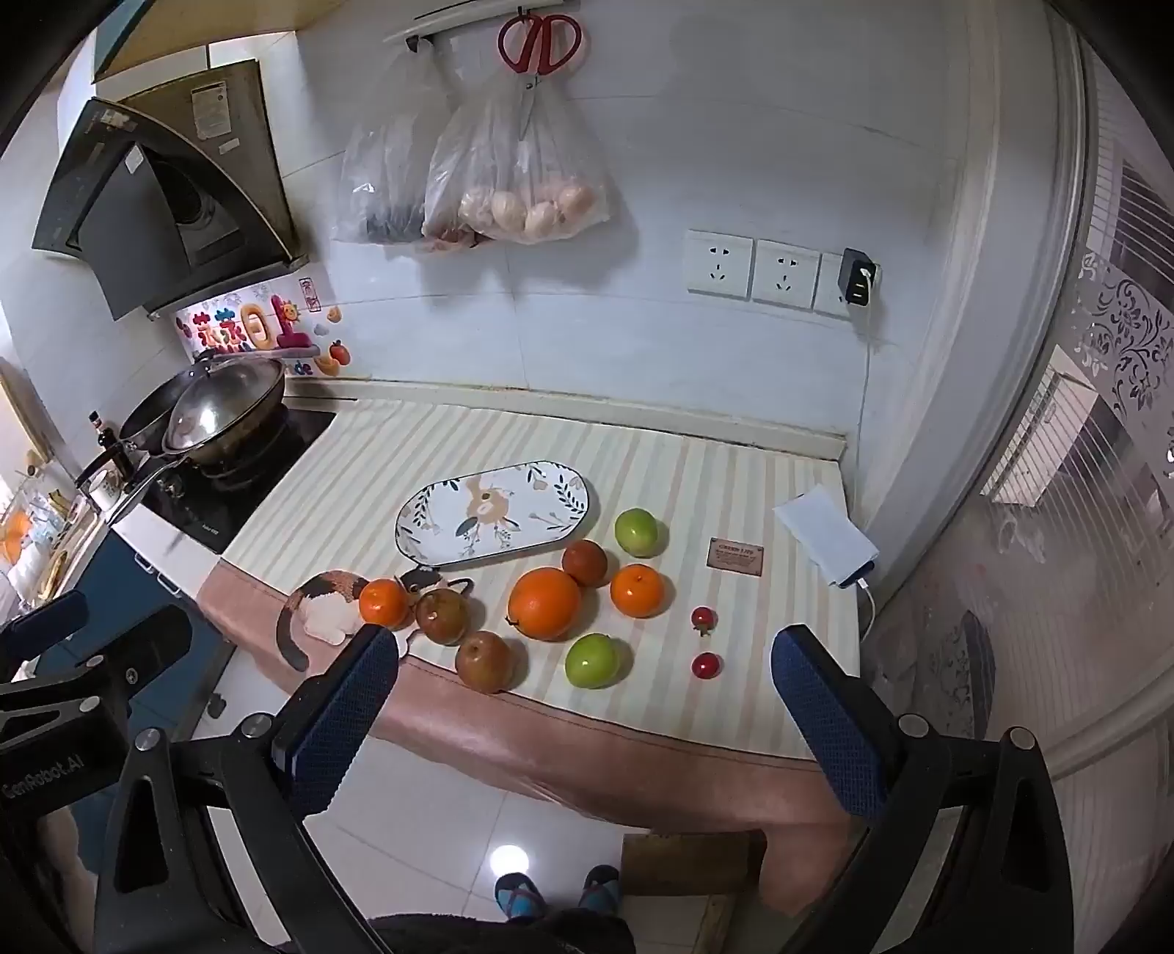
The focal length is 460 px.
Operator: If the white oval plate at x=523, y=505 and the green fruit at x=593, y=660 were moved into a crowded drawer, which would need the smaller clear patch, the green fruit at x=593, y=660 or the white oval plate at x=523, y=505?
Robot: the green fruit
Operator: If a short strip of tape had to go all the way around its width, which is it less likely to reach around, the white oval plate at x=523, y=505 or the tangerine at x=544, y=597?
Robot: the white oval plate
